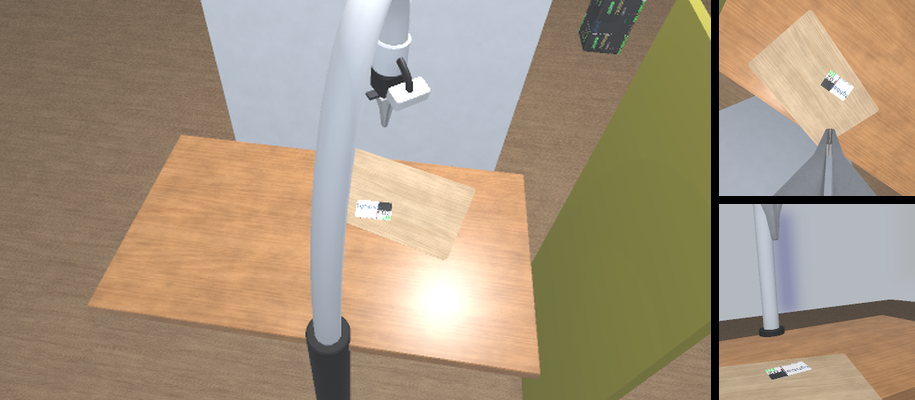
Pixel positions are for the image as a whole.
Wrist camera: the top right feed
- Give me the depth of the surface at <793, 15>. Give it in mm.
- The camera sees the surface at <793, 15> at a depth of 353 mm.
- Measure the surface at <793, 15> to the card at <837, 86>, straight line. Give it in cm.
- Measured in 3D, the distance from the surface at <793, 15> to the card at <837, 86> is 22.2 cm.
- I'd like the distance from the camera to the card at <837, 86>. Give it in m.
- The card at <837, 86> has a depth from the camera of 0.385 m.
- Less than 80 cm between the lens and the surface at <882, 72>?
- yes
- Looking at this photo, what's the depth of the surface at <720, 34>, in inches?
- The surface at <720, 34> lies at roughly 15.4 in from the camera.
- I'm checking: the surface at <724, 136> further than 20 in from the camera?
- yes
